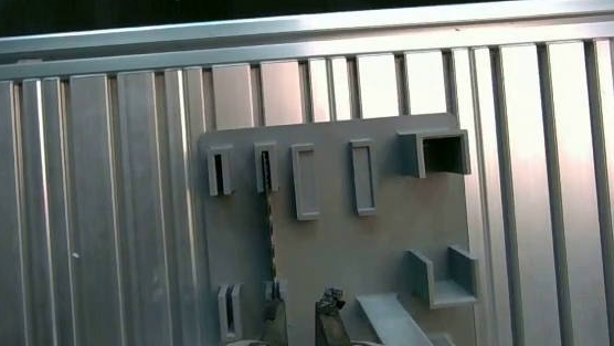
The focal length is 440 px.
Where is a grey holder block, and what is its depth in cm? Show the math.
Pixel: (451, 147)
Edges: (402, 155), (467, 150)
Apparent size = sqrt((467 - 402)^2 + (155 - 150)^2) = 65 px
Physical size ≈ 4.6 cm
Depth = focal length * physical size / apparent size = 440 * 4.6 / 65 = 31.1 cm
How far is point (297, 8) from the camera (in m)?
1.149
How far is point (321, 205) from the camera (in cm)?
35.1
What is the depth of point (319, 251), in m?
0.351
